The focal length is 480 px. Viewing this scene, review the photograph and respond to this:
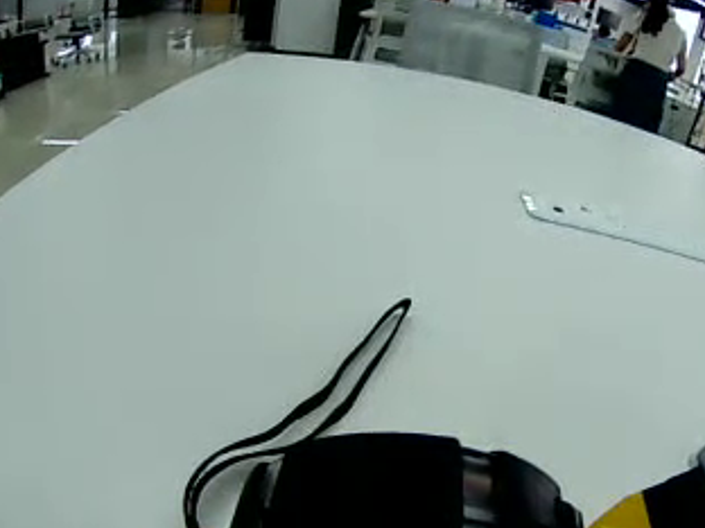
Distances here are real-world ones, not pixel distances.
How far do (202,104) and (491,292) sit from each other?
17.13 inches

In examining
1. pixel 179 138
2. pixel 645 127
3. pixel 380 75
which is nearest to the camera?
pixel 179 138

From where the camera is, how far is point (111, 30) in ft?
15.336

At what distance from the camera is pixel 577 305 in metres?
0.279

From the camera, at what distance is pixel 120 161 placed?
1.288ft

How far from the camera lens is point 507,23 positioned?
4.525ft

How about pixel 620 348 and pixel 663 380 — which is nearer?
pixel 663 380

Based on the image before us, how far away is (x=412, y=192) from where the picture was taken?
0.386m

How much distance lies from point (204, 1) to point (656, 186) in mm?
6271

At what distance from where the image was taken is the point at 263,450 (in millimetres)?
172

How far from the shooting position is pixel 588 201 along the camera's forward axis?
0.436 meters

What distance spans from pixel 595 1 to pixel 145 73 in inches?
206.19

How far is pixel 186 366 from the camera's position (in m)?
0.207

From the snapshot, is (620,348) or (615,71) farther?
(615,71)

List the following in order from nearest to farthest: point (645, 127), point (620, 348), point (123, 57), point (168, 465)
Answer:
point (168, 465)
point (620, 348)
point (645, 127)
point (123, 57)

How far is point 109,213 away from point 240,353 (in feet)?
0.580

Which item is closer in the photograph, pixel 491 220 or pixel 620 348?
pixel 620 348

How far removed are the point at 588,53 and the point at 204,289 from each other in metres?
3.257

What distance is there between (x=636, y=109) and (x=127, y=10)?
5.720 meters

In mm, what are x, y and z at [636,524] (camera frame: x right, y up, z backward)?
(86, -80, -112)

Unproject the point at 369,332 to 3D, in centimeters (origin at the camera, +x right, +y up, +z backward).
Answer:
(0.8, -3.3, -22.9)

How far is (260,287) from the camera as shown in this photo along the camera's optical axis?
260mm

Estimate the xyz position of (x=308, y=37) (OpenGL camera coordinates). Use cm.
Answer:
(-53.8, 244.9, -475.4)
